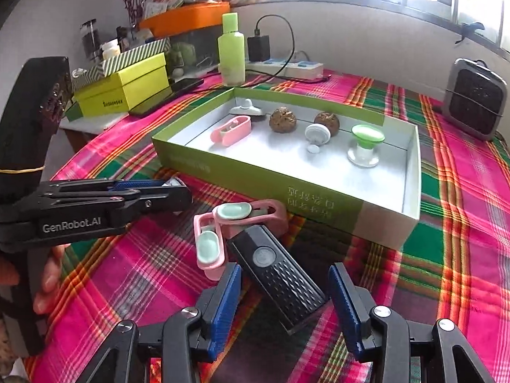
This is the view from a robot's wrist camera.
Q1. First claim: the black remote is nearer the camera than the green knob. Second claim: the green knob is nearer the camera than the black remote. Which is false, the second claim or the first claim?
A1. The second claim

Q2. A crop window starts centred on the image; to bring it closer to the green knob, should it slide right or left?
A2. Right

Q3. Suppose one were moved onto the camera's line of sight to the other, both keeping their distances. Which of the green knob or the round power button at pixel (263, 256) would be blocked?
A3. The green knob

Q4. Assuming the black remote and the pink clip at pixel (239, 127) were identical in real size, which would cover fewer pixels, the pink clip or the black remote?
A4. The pink clip

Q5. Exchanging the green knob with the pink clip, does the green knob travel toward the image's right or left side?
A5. Left

